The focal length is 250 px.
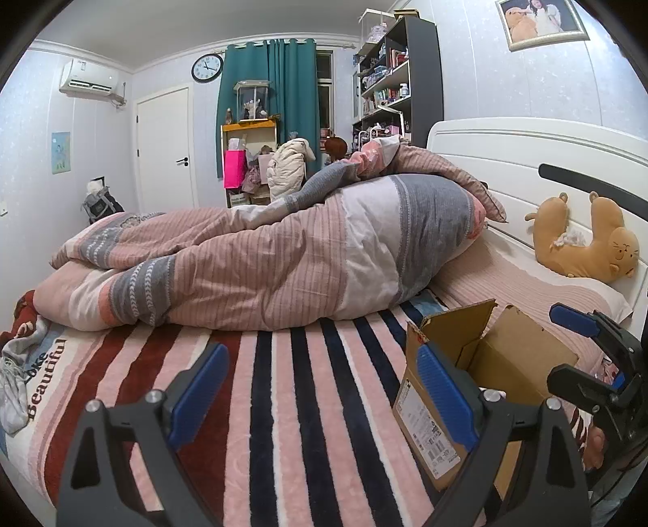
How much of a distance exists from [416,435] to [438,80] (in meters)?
1.869

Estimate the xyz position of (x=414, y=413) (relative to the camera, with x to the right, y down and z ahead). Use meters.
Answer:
(0.111, 0.180, 0.248)

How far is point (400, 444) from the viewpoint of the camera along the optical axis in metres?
0.260

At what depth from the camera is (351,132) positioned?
272.1 cm

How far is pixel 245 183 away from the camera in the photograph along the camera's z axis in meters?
2.468

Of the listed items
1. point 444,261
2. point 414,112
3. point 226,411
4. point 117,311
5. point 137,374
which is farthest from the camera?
point 414,112

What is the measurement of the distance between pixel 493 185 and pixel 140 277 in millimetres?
1254

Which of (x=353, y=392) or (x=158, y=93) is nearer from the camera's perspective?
(x=353, y=392)

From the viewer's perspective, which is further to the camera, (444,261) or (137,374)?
(444,261)

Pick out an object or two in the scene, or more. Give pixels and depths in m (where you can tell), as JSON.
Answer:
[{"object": "white headboard", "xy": [527, 162]}, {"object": "box", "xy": [478, 381]}, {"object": "brown plush toy", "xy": [586, 259]}, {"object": "blanket", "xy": [284, 406], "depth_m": 0.327}]

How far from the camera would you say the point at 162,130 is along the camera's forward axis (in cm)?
230.4

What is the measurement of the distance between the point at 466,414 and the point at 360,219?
0.469 metres

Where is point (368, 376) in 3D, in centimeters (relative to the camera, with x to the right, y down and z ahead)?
(7.5, 19.0, 38.3)

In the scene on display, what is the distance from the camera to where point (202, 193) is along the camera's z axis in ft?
9.044

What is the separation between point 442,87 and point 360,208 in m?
1.489

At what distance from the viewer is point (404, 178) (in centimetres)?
59.3

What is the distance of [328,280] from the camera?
1.573 ft

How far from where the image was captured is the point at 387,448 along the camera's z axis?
25.7 cm
